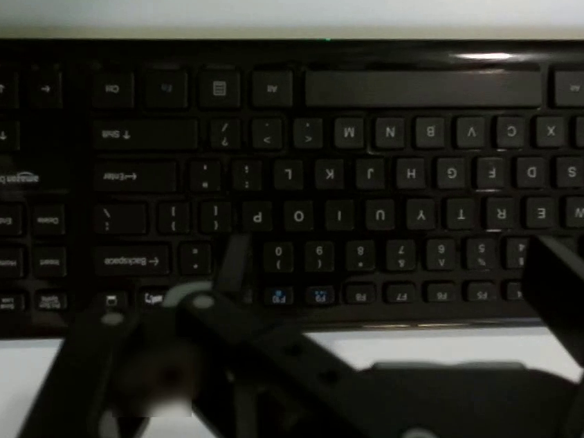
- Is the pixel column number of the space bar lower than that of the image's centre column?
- no
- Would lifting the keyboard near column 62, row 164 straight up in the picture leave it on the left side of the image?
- yes
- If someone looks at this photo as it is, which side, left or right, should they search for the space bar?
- right
